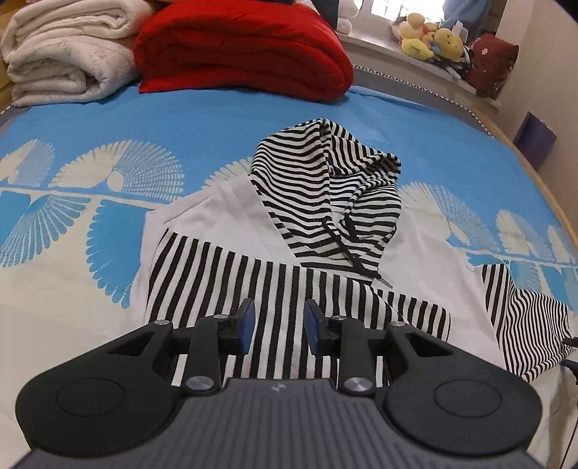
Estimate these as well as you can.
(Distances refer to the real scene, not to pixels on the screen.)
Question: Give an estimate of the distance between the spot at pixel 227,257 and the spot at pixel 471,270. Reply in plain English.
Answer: Straight line: 37.9 cm.

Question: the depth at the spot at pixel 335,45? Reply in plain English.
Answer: Around 52.9 cm.

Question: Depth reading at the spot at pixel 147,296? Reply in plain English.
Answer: 25.7 cm from the camera.

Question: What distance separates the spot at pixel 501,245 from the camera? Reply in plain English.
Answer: Roughly 42.9 cm from the viewpoint.

